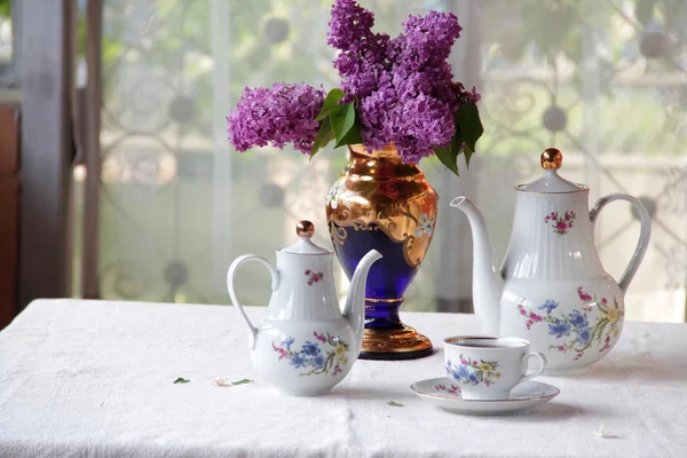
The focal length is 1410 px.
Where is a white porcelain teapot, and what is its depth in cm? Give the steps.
Position in the image: (552, 271)
Endpoints: (543, 155), (570, 372)
Size in pixels = √((570 − 543)² + (372 − 155)²) = 219 px
Physical size ≈ 21.3 cm
Depth = focal length × physical size ÷ size in pixels = 1410 × 21.3 ÷ 219 = 137.1 cm
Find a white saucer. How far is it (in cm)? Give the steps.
Position in the image: (458, 404)
Endpoints: (410, 388), (557, 395)
Size in pixels = √((557 − 410)² + (395 − 388)²) = 147 px
Physical size ≈ 13.1 cm
Depth = focal length × physical size ÷ size in pixels = 1410 × 13.1 ÷ 147 = 125.7 cm
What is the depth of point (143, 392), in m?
1.303
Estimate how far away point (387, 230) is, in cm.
142.2
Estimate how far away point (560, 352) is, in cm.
135.1
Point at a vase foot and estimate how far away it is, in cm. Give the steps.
Position in the image: (395, 345)
Endpoints: (363, 345), (431, 345)
Size in pixels = 431 − 363 = 68 px
Physical size ≈ 6.9 cm
Depth = focal length × physical size ÷ size in pixels = 1410 × 6.9 ÷ 68 = 143.1 cm
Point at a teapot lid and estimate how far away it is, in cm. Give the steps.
Position in the image: (551, 176)
Endpoints: (515, 187), (585, 186)
Size in pixels = √((585 − 515)² + (187 − 186)²) = 70 px
Physical size ≈ 6.9 cm
Depth = focal length × physical size ÷ size in pixels = 1410 × 6.9 ÷ 70 = 139.0 cm
